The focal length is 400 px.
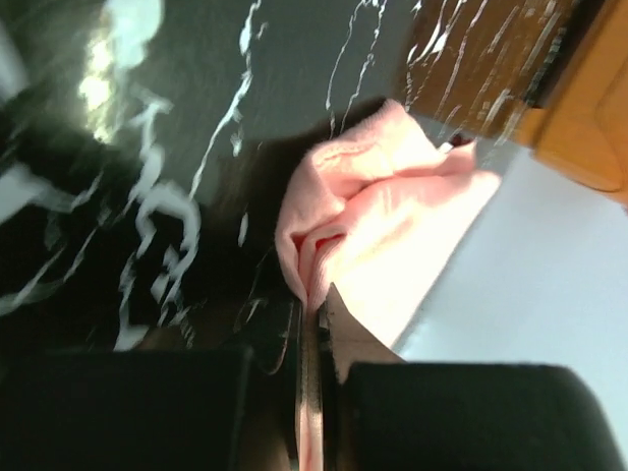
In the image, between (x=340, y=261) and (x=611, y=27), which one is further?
(x=611, y=27)

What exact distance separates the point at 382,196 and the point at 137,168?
0.314 feet

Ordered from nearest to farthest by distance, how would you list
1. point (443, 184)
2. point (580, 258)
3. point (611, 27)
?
1. point (443, 184)
2. point (611, 27)
3. point (580, 258)

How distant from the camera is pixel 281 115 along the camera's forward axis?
98mm

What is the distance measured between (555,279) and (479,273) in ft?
0.41

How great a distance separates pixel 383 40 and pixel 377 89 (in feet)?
0.05

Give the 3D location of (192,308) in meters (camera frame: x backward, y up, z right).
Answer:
(-0.110, -0.020, -0.033)

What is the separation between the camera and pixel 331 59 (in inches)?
4.05

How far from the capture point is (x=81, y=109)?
0.06 metres

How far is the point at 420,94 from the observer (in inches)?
6.47

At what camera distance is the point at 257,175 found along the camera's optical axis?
0.337 ft

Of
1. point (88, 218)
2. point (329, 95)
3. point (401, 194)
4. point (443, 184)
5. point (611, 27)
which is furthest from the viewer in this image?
point (611, 27)

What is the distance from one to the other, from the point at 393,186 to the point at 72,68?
11.8 cm

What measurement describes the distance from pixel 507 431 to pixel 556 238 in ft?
2.45

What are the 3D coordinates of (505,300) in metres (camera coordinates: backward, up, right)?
(-0.729, -0.121, 0.356)

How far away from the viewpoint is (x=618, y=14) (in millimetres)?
398

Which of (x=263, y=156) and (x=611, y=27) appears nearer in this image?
(x=263, y=156)

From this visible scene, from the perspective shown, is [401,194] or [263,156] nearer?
[263,156]

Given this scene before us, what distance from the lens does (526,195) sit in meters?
0.67

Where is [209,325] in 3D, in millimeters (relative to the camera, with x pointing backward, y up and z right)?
(-121, -27, -32)

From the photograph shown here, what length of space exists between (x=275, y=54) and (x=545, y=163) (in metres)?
0.51

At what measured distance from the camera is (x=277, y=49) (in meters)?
0.09

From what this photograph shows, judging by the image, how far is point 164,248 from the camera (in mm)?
89
